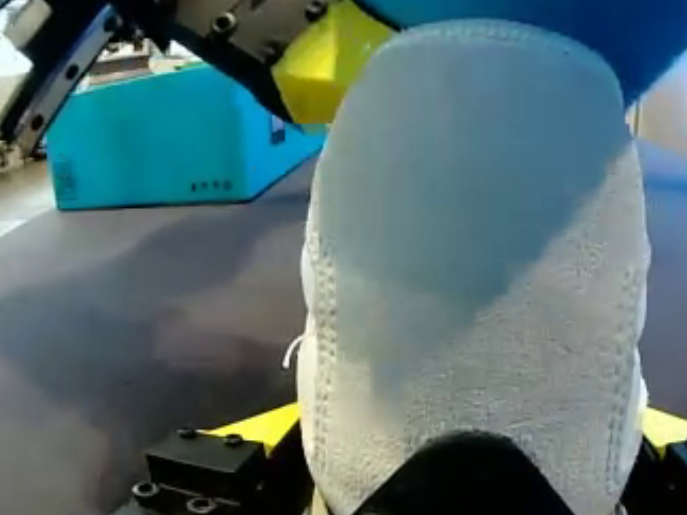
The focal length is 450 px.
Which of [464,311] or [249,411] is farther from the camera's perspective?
[249,411]

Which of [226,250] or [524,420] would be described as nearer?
[524,420]

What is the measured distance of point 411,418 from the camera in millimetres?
69

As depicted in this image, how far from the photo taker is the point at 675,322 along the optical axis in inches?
7.16

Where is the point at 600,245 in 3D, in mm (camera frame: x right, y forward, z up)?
(40, 61, 2)

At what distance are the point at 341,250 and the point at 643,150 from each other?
778mm

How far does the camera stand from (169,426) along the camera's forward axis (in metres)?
0.163

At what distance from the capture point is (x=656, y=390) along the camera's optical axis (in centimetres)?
14.3

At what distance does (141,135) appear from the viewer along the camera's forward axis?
447 millimetres

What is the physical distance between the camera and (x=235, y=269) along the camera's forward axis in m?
0.302

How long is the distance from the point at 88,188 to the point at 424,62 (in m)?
0.542

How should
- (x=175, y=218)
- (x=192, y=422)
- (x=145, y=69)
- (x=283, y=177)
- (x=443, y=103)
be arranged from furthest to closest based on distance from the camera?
(x=145, y=69), (x=283, y=177), (x=175, y=218), (x=192, y=422), (x=443, y=103)

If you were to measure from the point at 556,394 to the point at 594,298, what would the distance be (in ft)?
0.055

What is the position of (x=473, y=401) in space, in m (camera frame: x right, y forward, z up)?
(0.019, 0.066, -0.023)

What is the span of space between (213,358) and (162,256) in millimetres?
160

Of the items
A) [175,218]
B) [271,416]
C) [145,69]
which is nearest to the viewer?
[271,416]

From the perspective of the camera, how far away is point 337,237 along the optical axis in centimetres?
7.3

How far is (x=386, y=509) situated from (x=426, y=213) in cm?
4.6

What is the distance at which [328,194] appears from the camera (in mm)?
73

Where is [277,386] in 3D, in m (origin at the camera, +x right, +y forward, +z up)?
(-0.030, 0.184, -0.053)

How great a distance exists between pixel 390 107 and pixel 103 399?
0.186 meters

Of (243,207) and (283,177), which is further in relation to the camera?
(283,177)

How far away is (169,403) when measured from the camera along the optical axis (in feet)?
0.580
